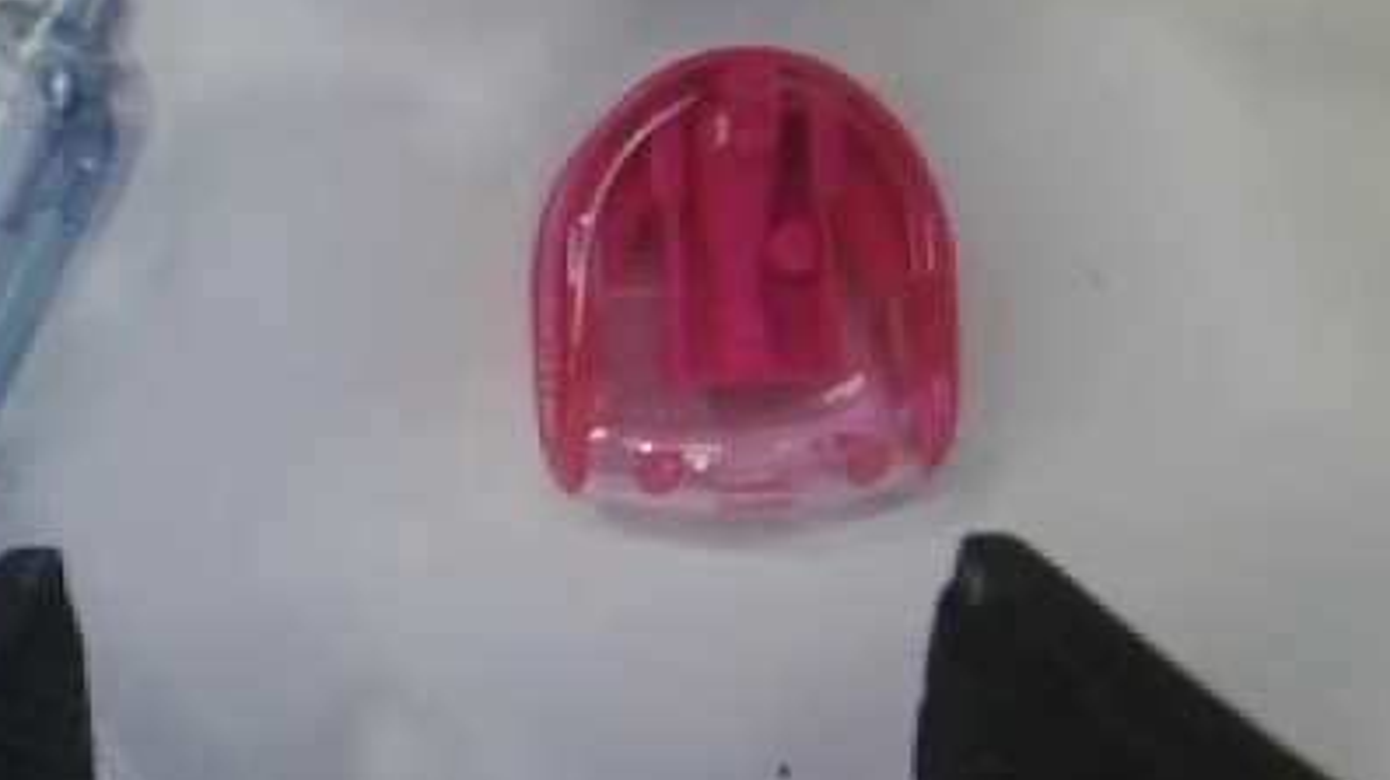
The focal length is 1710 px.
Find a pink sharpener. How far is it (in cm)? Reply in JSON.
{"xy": [747, 334], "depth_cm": 15.1}
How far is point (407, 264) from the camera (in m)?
0.165
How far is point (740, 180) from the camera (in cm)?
15.2
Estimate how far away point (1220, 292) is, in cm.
17.3
